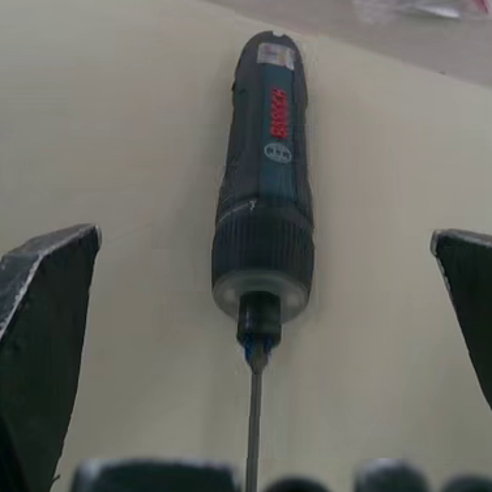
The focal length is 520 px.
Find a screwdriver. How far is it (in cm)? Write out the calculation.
Position in the image: (262, 246)
Endpoints: (212, 265), (312, 265)
Apparent size = 312 − 212 = 100 px
True size ≈ 3.4 cm
Distance from the camera = focal length × true size ÷ apparent size = 520 × 3.4 ÷ 100 = 17.7 cm
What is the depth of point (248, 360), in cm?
15.7
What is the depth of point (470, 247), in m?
0.09
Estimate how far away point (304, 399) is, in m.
0.16
